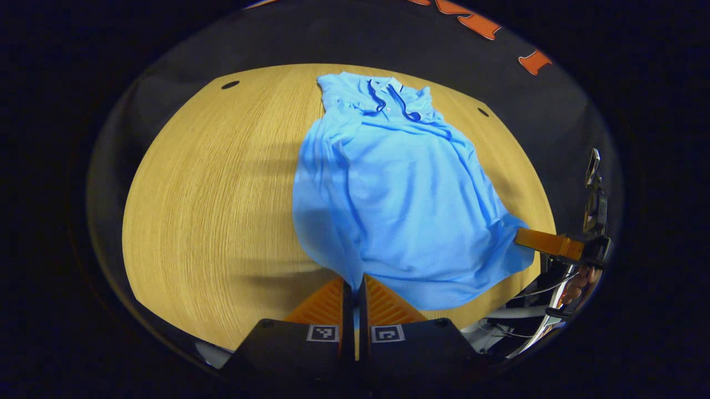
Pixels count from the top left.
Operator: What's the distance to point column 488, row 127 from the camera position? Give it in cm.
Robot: Roughly 40.0 cm.
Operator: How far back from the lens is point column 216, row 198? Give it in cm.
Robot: Point column 216, row 198 sits about 17.4 cm away.
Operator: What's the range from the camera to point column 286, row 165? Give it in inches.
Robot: Approximately 8.3 in.
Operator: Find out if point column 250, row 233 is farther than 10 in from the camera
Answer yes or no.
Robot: no
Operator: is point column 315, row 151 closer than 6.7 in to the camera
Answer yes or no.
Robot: no
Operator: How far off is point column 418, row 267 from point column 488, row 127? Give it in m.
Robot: Approximately 0.559 m.
